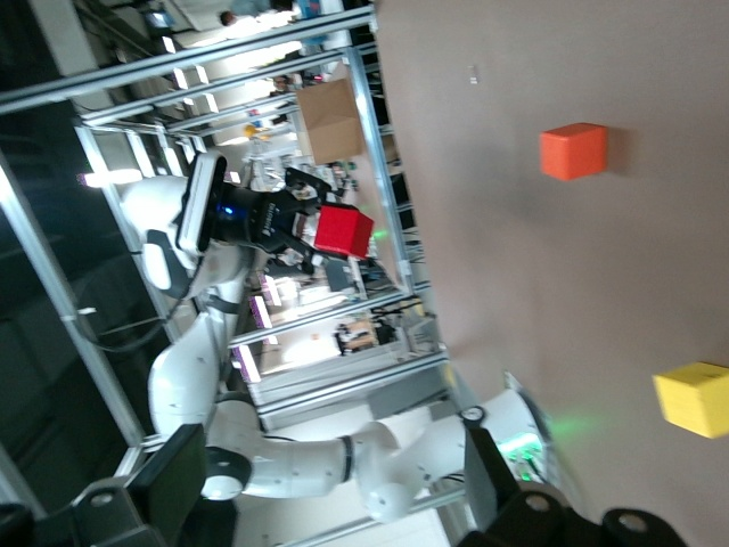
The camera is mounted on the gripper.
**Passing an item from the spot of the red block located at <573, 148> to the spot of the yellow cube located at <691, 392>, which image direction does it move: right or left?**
right

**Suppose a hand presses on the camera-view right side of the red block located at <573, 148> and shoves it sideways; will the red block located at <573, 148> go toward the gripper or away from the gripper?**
toward the gripper

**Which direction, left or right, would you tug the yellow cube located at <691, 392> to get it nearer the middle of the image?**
left

